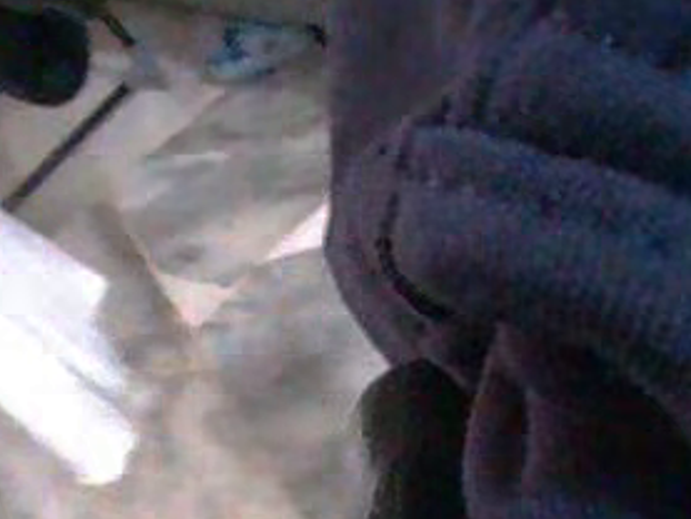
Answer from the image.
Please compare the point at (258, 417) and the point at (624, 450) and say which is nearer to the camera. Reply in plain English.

Depth-wise, of the point at (258, 417) and the point at (624, 450), the nearer is the point at (624, 450).

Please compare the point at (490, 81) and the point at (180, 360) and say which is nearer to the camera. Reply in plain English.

Depth-wise, of the point at (490, 81) and the point at (180, 360), the nearer is the point at (490, 81).

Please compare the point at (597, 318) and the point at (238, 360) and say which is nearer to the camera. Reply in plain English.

Depth-wise, of the point at (597, 318) and the point at (238, 360), the nearer is the point at (597, 318).

